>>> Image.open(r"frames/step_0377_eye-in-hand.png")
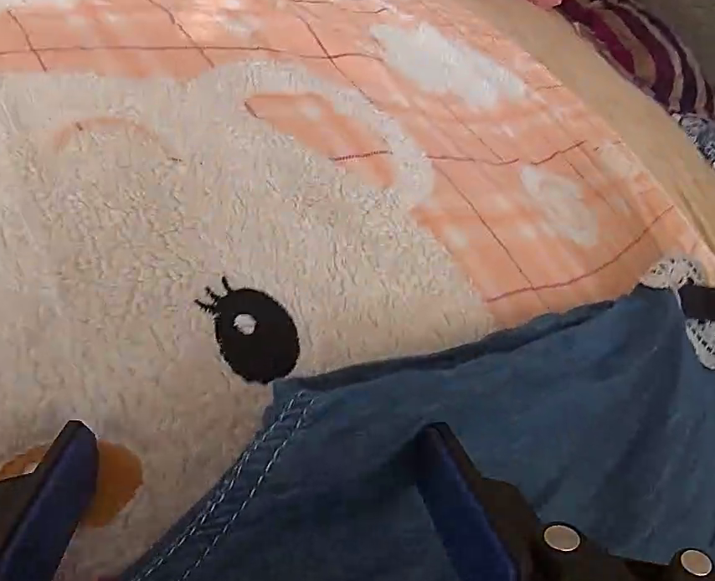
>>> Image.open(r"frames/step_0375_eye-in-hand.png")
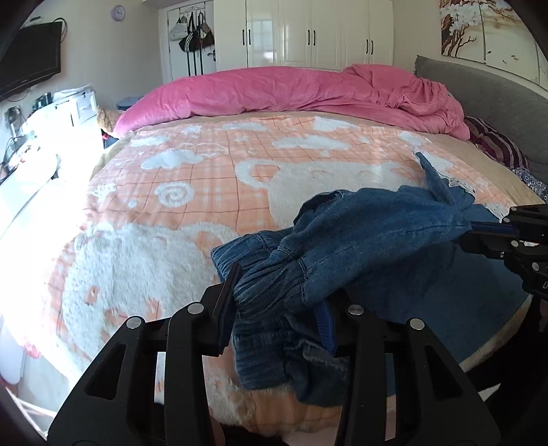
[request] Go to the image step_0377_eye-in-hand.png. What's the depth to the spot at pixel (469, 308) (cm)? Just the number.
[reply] 19.1
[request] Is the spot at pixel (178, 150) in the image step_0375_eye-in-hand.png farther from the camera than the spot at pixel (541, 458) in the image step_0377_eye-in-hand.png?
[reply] Yes.
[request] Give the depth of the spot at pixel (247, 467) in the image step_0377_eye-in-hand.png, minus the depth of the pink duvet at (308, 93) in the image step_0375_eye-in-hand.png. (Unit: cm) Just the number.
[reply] -64.3
